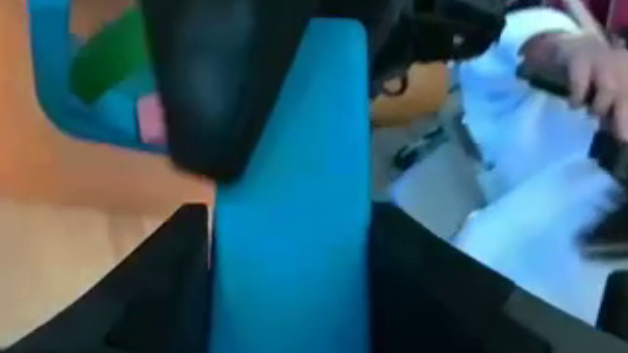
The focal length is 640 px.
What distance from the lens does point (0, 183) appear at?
257mm

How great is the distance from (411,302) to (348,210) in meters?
0.018

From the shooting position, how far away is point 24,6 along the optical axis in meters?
0.228

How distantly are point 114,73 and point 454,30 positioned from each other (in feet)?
1.228

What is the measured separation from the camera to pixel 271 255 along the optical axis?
0.303ft

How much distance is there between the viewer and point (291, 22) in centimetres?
8.6

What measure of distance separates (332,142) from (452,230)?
2.681 feet

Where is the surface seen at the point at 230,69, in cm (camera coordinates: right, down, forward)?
(-1.2, -1.5, 8.8)

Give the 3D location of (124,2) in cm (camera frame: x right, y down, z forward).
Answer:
(-11.0, -10.1, 35.2)

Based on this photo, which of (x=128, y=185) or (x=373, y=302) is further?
(x=128, y=185)

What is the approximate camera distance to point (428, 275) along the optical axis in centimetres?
8.2

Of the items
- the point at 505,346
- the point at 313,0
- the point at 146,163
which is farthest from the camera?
the point at 146,163

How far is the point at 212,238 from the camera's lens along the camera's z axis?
9.1cm

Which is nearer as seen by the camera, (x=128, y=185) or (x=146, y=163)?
(x=146, y=163)

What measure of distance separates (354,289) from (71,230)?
233 mm

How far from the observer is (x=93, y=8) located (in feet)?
1.146

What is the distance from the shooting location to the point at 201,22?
0.284ft

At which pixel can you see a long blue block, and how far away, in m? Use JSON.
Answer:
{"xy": [291, 255], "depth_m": 0.093}
